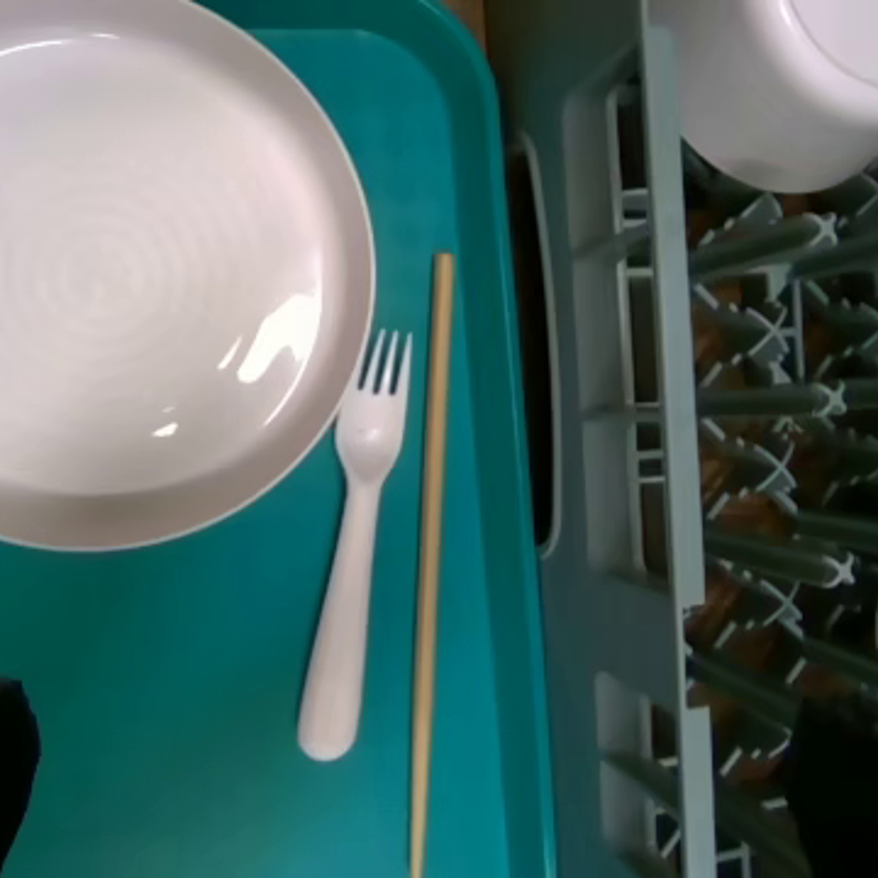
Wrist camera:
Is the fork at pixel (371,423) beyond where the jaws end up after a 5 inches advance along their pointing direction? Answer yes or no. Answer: yes
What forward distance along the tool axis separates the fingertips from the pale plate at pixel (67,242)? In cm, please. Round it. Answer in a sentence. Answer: The fingertips would come level with the pale plate at pixel (67,242) after a forward move of 20 centimetres.
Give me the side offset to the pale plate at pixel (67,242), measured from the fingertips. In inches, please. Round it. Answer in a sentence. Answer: Laterally, the pale plate at pixel (67,242) lies away from the gripper tips by 5 inches left.
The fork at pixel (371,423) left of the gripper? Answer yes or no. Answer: yes
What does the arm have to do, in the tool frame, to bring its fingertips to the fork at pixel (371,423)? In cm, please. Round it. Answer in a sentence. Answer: The hand-frame displacement from the fingertips to the fork at pixel (371,423) is 2 centimetres left, 5 centimetres down and 19 centimetres forward.
